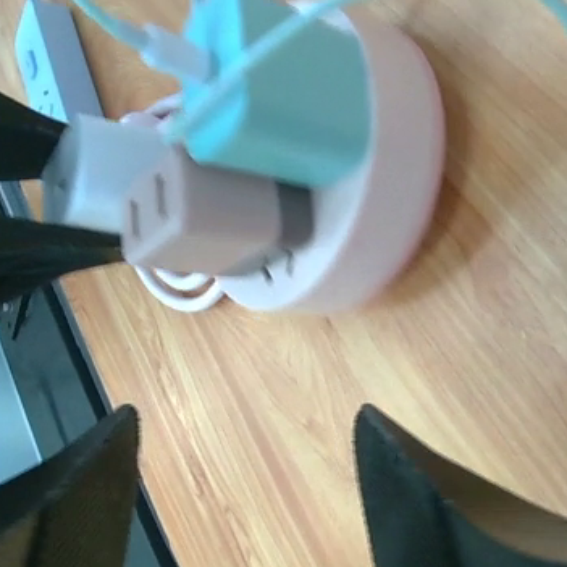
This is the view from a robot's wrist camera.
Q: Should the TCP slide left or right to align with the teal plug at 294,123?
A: right
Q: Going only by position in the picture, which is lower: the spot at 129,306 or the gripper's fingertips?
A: the gripper's fingertips
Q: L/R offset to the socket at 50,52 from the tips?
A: left: 12.1 cm
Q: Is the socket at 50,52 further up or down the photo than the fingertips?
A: up
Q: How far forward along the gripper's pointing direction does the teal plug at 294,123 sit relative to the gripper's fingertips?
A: 5.8 cm
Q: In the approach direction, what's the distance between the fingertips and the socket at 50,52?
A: 29.4 cm
